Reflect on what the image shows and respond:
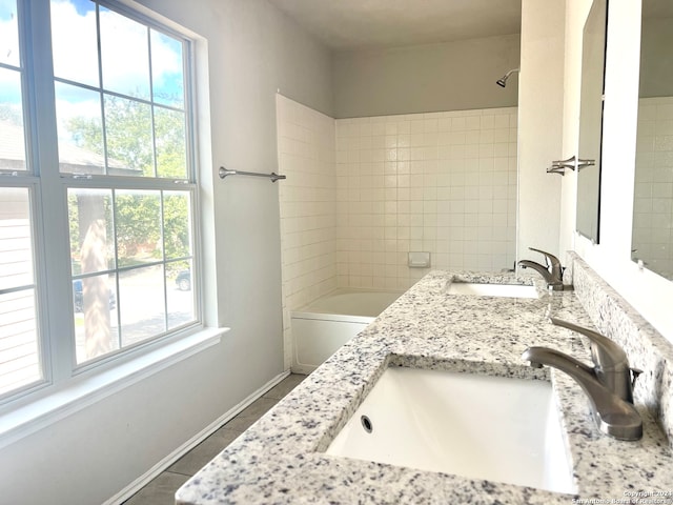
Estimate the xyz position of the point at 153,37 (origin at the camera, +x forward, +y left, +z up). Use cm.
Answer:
(239, 88, 104)

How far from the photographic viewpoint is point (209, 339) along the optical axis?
2.63m

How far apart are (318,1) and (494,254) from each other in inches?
94.1

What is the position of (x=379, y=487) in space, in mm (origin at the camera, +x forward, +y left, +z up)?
(626, -54, -297)

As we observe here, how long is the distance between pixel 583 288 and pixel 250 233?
6.71 ft

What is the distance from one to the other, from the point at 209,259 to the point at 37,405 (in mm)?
1155

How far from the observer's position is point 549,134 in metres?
2.77

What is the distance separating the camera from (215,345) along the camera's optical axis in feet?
9.01

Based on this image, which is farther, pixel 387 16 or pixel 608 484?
pixel 387 16

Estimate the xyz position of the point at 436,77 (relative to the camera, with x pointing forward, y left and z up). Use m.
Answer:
(4.16, -0.84, 1.47)

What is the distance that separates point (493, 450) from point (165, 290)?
186 centimetres

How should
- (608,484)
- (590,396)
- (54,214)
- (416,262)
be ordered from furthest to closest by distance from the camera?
(416,262) > (54,214) > (590,396) > (608,484)

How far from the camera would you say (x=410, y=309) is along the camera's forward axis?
1.62 meters

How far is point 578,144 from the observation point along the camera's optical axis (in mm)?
1942

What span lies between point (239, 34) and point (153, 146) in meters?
1.02

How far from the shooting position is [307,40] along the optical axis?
387cm

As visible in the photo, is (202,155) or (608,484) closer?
(608,484)

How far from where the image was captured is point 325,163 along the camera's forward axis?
14.1ft

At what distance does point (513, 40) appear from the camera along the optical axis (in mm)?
3920

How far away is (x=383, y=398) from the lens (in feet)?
3.42

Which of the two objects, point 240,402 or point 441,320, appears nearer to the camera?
point 441,320

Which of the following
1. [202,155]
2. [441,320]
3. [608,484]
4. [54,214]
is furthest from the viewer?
[202,155]

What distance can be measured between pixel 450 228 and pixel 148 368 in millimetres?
2850
